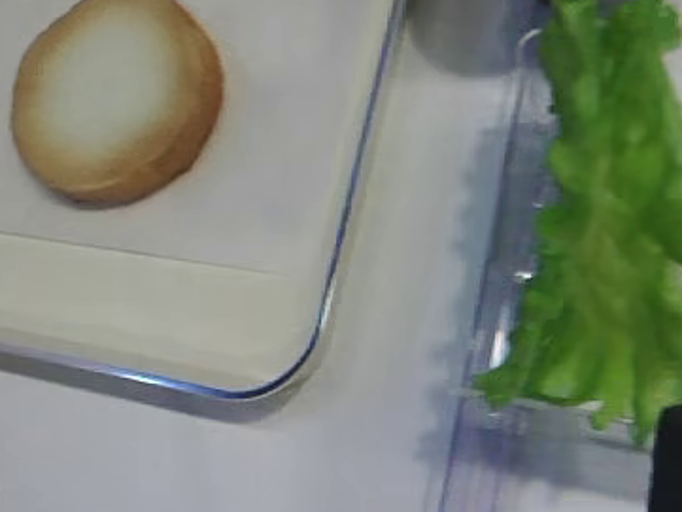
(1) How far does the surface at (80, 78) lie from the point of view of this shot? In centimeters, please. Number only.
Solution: 38.0
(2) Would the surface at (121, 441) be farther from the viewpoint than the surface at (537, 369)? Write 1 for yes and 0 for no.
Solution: 1
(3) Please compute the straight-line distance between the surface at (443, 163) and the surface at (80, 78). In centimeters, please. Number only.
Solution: 15.9
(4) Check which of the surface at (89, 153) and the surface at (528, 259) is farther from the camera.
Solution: surface at (89, 153)
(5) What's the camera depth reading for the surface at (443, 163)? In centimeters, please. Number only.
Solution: 32.7
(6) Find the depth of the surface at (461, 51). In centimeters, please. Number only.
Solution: 33.9
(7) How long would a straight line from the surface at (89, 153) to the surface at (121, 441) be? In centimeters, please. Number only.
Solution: 11.4
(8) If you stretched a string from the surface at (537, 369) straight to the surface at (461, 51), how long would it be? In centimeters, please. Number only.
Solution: 14.5
